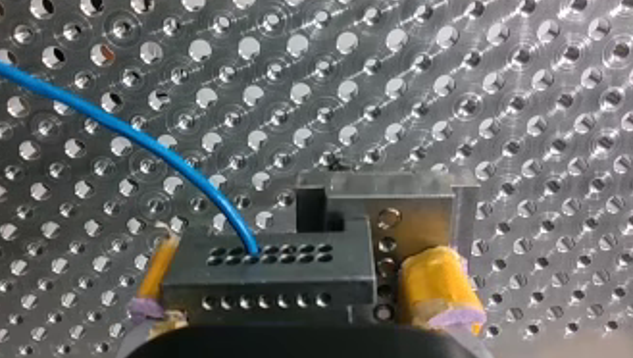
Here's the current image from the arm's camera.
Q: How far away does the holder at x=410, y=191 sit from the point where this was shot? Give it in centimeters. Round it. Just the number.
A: 13
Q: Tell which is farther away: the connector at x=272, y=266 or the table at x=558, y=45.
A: table
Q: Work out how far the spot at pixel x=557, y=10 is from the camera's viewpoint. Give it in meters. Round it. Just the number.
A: 0.24
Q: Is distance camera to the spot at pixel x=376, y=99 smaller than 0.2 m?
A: no
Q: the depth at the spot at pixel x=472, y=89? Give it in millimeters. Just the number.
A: 249
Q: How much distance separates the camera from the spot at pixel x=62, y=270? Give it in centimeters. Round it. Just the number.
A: 28
